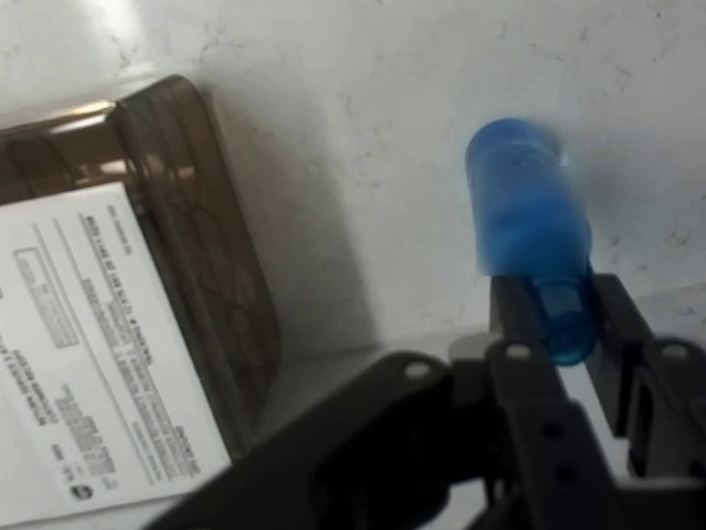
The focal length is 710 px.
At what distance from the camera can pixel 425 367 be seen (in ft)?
0.392

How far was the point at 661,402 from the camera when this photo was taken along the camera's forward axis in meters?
0.110

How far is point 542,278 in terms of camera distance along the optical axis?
167 mm

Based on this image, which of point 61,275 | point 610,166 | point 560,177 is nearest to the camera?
point 560,177

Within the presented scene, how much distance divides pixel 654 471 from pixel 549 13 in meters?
0.181

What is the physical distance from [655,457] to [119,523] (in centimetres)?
19.5

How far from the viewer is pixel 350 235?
0.293 m

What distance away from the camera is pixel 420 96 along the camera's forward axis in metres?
0.264

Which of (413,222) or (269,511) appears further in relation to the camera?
(413,222)

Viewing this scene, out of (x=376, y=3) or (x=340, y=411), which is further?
(x=376, y=3)

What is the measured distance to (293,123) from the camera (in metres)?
0.274

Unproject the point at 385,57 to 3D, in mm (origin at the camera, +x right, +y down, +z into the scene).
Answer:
(12, -76, 258)

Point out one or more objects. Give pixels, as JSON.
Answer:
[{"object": "brown see-through box", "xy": [189, 214]}]

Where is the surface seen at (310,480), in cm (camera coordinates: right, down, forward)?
(-0.5, 2.9, 9.6)

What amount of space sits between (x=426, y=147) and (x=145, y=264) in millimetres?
114

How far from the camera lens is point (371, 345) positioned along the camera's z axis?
0.315m

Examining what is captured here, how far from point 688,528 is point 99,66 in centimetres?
25.1

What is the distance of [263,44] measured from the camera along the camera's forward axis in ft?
0.853
